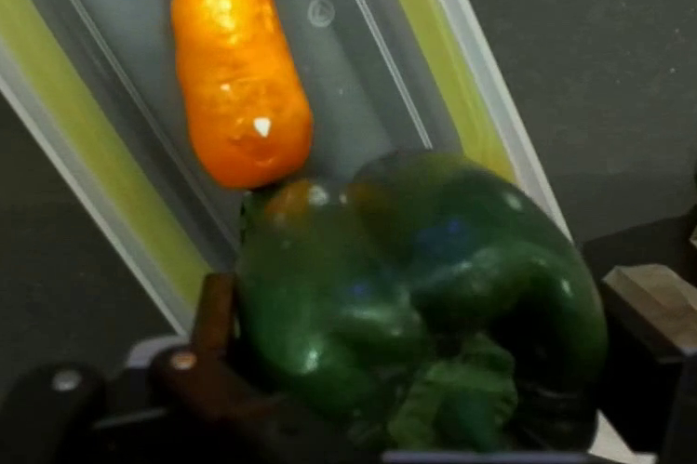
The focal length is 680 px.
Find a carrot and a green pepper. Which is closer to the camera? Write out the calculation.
Carrot: at (247, 111), depth ≈ 20.1 cm
Green pepper: at (422, 320), depth ≈ 12.2 cm
Compare the depths: 12.2 < 20.1
Closer: green pepper
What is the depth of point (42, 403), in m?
0.103
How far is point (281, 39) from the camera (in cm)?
20.7
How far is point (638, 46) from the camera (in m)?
0.246
